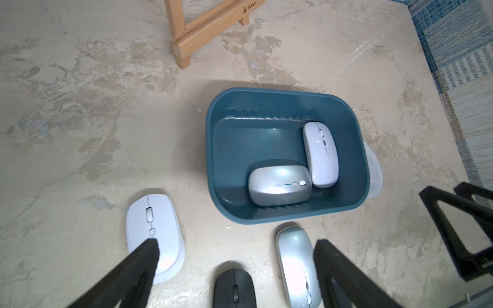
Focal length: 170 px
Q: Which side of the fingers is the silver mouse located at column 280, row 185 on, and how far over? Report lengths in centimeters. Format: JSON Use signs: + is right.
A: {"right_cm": 6.2}
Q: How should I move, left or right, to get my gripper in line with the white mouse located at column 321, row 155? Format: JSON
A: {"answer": "right"}
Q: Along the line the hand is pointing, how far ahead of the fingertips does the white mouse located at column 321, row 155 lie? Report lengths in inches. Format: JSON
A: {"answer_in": 7.6}
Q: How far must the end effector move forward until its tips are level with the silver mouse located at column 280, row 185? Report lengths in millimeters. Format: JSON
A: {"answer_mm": 145}
